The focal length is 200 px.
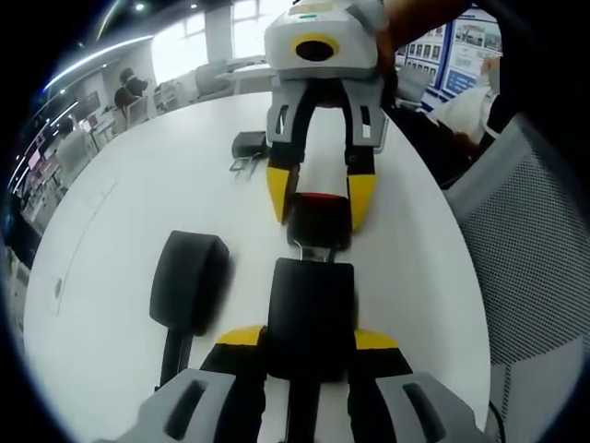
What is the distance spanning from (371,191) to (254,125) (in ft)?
0.940

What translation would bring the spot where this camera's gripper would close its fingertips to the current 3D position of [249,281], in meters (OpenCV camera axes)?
(-0.046, -0.025, 0.030)

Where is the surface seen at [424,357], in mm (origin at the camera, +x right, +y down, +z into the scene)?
(92, 90, 108)

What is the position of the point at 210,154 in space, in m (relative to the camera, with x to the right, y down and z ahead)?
(-0.144, -0.129, 0.256)

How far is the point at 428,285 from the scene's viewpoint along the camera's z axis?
0.142 metres

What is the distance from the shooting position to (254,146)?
0.224 m

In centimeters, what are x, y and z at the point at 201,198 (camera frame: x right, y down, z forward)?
(-11.8, -4.6, 19.9)

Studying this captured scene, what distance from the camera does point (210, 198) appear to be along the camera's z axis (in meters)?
0.198

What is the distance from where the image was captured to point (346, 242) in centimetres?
15.6

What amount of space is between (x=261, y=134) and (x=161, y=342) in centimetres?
26.2

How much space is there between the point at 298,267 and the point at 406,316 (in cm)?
9.4

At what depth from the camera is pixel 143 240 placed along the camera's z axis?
0.165m

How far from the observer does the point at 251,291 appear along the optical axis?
14.1 centimetres

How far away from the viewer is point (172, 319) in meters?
0.104

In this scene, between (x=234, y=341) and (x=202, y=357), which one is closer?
(x=234, y=341)

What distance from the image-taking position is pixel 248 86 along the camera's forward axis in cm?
176.7

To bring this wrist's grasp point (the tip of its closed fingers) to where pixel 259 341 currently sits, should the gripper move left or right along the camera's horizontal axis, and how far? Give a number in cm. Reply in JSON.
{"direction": "left", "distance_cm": 2.6}

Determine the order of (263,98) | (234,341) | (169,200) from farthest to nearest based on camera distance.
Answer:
(263,98)
(169,200)
(234,341)

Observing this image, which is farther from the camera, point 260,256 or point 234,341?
point 260,256

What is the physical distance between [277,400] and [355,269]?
0.377 ft

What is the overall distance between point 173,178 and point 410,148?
0.385 m

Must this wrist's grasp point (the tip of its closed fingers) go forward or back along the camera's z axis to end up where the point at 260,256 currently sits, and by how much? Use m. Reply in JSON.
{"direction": "forward", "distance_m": 0.043}

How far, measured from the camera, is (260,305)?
13.5 centimetres

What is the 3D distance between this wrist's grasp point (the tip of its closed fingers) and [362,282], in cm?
5.7

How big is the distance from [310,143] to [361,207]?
16.8 cm

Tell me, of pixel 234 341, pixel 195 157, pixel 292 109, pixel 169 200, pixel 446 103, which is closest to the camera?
pixel 234 341

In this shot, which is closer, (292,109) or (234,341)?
(234,341)
